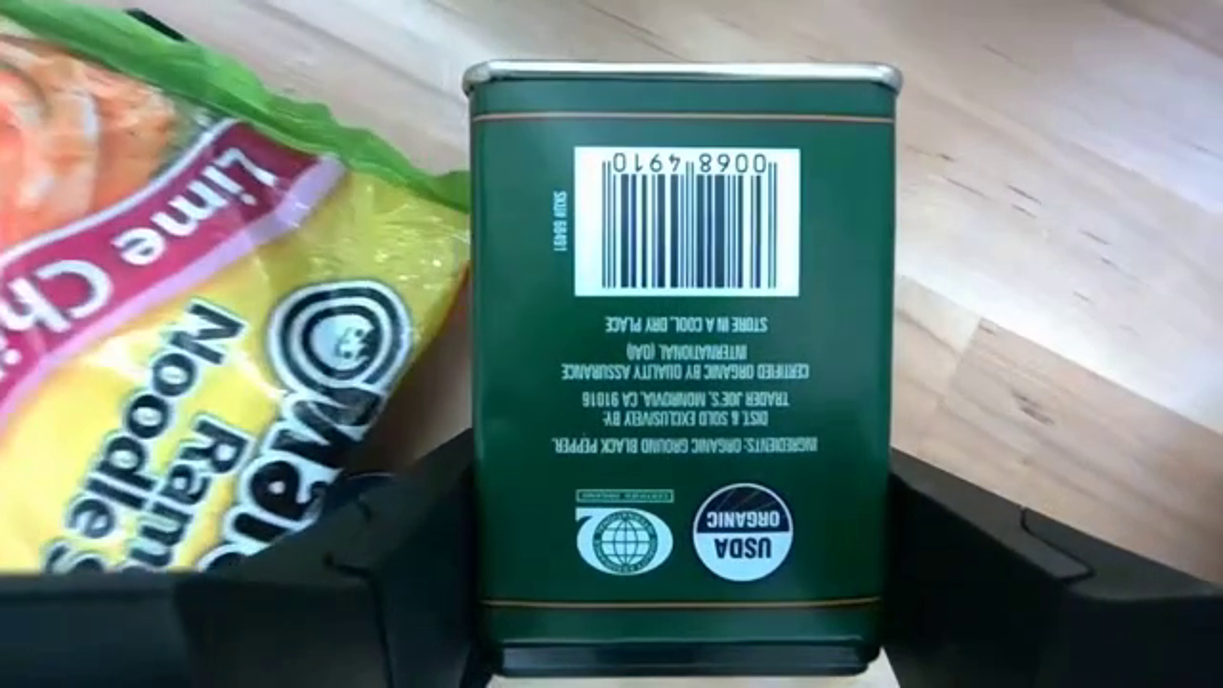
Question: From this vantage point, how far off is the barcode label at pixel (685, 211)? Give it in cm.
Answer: I'd estimate 7.8 centimetres.

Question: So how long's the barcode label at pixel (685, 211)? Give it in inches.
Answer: Estimated 1.1 inches.

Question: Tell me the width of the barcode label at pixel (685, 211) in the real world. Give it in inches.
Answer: It's about 0.7 inches across.

